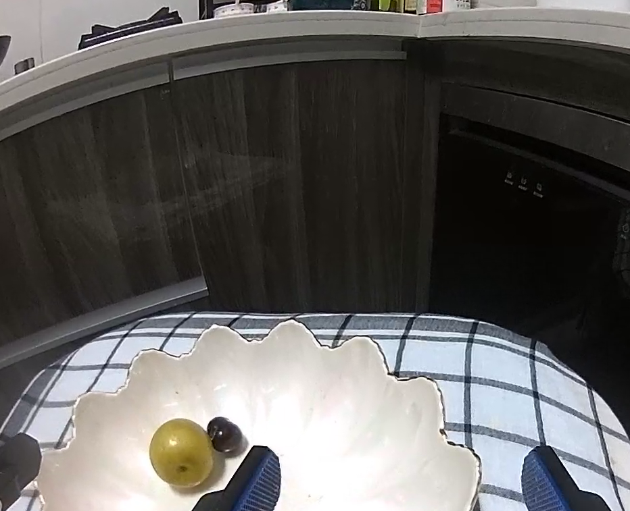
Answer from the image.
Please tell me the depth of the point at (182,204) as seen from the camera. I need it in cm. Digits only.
60.8
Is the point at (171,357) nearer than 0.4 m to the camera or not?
yes
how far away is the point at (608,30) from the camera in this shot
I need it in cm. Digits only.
28.6
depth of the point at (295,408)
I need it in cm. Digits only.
30.2
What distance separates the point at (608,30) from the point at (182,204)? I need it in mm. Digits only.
582
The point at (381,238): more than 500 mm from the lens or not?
yes
